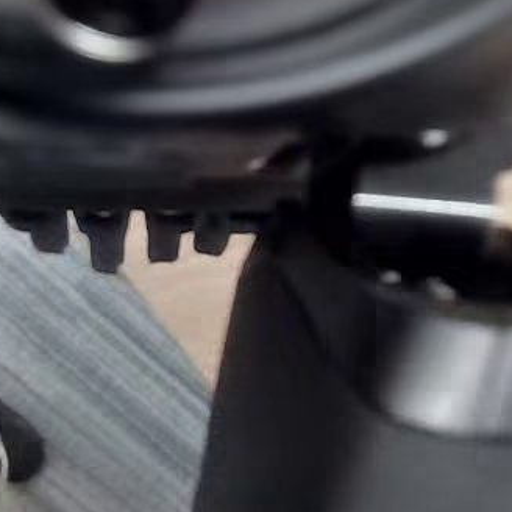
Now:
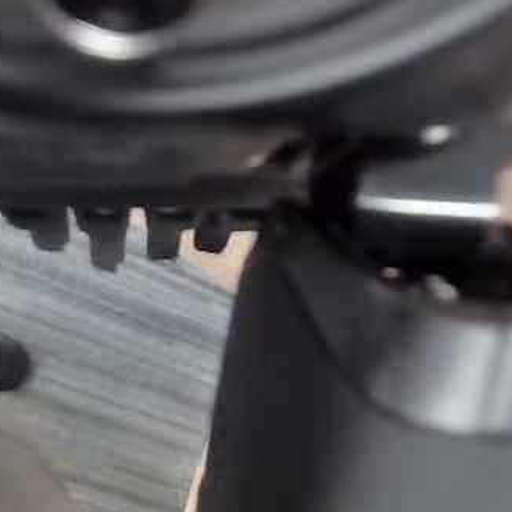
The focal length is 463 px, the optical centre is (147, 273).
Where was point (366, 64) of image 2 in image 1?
moved
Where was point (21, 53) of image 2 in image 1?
moved
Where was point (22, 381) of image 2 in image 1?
[34, 476]
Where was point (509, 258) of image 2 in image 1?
on the gripper
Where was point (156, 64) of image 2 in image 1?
moved
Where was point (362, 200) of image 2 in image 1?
moved
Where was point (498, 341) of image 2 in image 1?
moved
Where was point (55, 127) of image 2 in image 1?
on the gripper
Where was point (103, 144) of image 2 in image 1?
on the gripper
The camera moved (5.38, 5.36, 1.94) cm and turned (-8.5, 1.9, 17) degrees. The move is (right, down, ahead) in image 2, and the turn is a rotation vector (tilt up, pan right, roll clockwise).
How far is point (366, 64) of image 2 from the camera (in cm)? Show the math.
In image 1: it moved, so can't triangulate
Depth ≈ 4.6 cm
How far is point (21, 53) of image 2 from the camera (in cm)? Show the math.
In image 1: it moved, so can't triangulate
Depth ≈ 4.5 cm
